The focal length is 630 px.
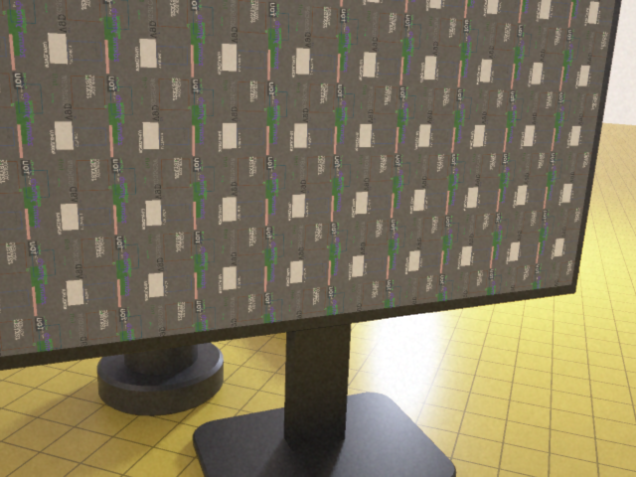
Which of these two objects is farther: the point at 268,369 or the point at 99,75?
the point at 268,369

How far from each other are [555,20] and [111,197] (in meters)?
0.416

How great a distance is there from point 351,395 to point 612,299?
58.4cm

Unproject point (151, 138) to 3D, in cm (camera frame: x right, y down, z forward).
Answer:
(-12.1, -7.3, 47.0)

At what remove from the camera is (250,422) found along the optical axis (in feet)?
2.128

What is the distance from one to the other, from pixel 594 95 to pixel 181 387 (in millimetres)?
513

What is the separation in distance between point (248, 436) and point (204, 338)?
150mm

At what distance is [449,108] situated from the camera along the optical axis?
1.821ft

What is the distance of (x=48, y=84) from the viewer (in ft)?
1.433

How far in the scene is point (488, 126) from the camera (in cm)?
57.5

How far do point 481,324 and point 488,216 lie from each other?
0.373 m

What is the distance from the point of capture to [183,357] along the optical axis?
0.698 m

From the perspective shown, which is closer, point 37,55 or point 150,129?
point 37,55

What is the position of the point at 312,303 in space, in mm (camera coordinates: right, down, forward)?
(-5, 57, 557)

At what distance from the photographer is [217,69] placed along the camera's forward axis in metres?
0.474

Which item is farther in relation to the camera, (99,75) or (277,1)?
(277,1)

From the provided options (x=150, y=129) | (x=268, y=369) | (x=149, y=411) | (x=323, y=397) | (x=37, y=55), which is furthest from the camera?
(x=268, y=369)

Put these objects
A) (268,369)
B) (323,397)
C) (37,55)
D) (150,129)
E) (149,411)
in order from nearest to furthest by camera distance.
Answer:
(37,55)
(150,129)
(323,397)
(149,411)
(268,369)

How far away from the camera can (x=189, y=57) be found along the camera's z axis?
46.5 cm

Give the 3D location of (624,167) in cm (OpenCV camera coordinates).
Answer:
(126.9, -29.4, 256.1)

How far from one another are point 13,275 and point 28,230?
0.114 feet

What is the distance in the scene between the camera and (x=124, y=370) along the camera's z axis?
697 millimetres

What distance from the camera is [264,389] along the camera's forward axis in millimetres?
735
